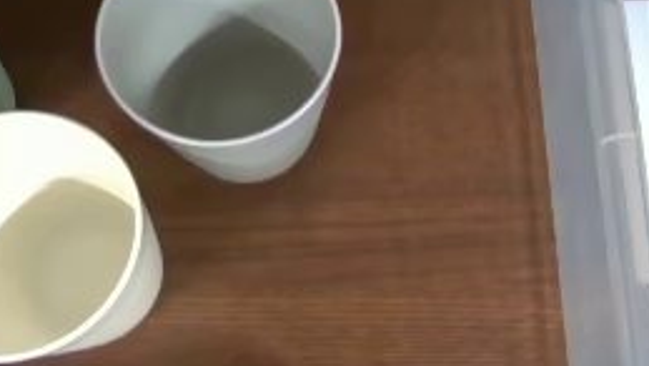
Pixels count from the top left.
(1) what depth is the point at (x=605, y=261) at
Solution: It's 0.204 m away.
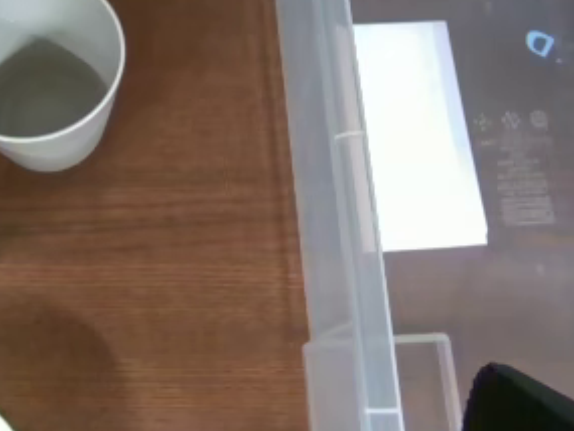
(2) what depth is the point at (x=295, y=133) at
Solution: It's 0.337 m away.
